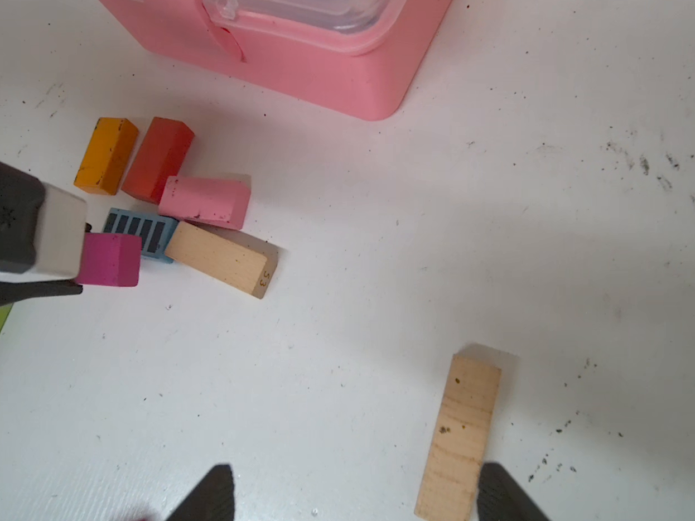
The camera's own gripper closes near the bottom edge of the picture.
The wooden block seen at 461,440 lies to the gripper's right.
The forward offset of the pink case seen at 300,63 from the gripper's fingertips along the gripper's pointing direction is 20.4 centimeters.
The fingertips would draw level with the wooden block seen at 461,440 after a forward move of 7.3 centimeters.
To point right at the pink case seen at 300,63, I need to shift 3.3 centimeters left and 9.4 centimeters up.
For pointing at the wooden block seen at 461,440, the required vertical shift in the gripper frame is down.
